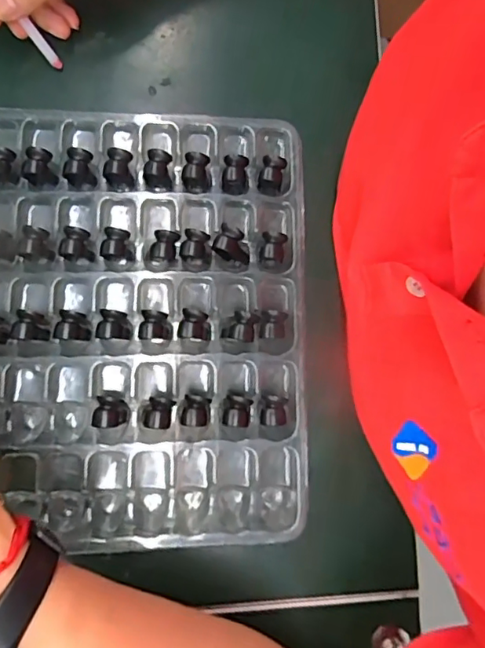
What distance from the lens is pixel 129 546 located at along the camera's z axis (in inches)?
12.83

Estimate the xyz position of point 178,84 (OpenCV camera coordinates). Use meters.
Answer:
(-0.045, -0.169, 0.347)

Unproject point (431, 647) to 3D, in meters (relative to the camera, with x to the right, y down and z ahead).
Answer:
(0.086, 0.141, 0.281)

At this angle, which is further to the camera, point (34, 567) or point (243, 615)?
point (243, 615)

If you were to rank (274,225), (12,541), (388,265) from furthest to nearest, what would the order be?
(274,225) > (388,265) > (12,541)

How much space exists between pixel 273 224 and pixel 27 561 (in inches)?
8.60

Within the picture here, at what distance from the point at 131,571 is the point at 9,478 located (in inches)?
3.54

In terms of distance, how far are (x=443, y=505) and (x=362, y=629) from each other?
15.2 cm

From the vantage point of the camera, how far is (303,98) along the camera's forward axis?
359mm

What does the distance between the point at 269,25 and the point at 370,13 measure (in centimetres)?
7.9

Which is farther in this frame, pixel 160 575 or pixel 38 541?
pixel 160 575

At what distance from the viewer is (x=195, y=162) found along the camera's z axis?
318 mm

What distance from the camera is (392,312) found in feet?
0.951

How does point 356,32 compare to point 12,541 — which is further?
point 356,32

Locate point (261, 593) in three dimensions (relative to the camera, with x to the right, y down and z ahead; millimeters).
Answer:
(11, 155, 363)

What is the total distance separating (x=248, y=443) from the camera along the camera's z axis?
33.1 centimetres

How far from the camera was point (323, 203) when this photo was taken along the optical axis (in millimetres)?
379

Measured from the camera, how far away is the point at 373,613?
0.373 metres

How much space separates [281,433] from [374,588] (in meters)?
0.118

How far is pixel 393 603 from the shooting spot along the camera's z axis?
1.223 ft

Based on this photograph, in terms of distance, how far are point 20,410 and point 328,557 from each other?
21.0 cm

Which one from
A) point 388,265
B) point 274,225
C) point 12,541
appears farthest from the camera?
point 274,225

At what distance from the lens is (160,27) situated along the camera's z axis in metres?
0.341
